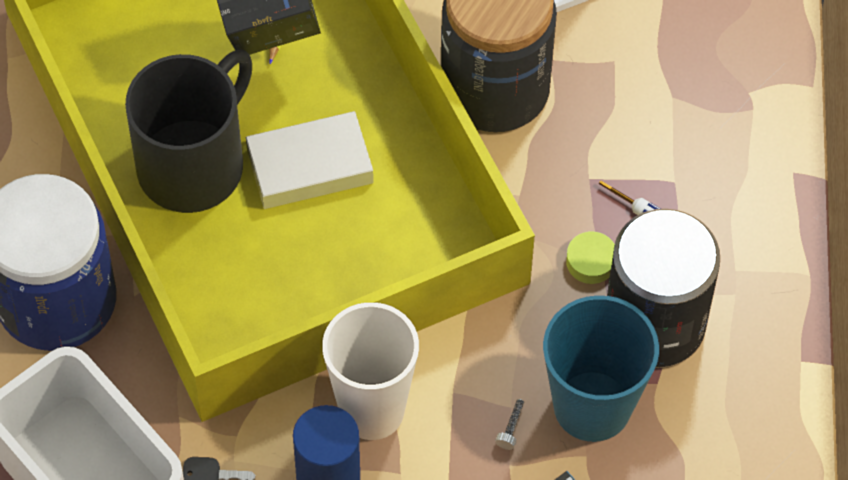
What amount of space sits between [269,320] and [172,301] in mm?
72

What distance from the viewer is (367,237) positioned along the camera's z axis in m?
2.063

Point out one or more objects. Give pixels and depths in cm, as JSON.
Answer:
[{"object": "jar", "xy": [53, 264], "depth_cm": 192.4}, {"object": "cap", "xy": [590, 257], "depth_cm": 204.5}]

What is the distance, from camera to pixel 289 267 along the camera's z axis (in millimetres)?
2051

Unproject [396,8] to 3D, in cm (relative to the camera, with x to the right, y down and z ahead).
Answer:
(-2.0, -17.1, 207.5)

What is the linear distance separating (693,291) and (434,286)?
0.185 meters

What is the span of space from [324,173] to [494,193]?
13.4 centimetres

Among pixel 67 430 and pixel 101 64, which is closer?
pixel 67 430

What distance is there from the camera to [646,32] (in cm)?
215.3

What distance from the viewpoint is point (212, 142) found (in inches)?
78.60

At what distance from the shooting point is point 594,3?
2165 millimetres

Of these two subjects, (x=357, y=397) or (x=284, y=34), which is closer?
(x=357, y=397)

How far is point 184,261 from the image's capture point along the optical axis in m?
2.053

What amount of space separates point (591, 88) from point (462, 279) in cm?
22.2

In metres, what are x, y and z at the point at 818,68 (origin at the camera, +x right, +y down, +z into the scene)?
(0.300, -0.130, 2.138)

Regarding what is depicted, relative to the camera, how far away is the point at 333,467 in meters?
1.906

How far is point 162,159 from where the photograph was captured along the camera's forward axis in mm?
2007
